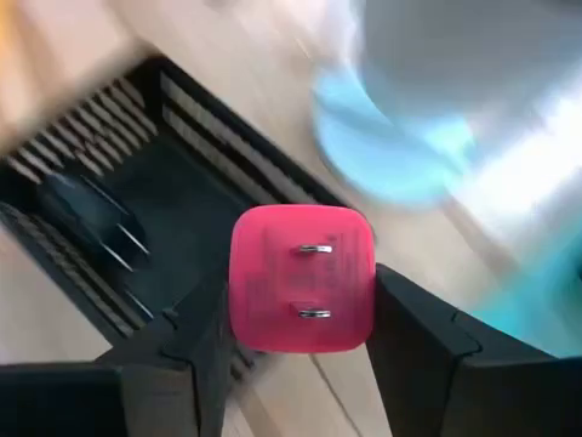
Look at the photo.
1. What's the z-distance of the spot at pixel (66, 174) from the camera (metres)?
0.200 metres or so.
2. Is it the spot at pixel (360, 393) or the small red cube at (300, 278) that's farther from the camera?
The spot at pixel (360, 393) is the farther one.
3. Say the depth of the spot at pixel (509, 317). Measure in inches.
That's 9.1 inches.
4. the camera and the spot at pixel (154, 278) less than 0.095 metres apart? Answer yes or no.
No
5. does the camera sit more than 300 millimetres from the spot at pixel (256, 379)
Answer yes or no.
No
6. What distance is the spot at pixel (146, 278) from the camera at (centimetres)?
The camera is 20.8 centimetres from the spot at pixel (146, 278).
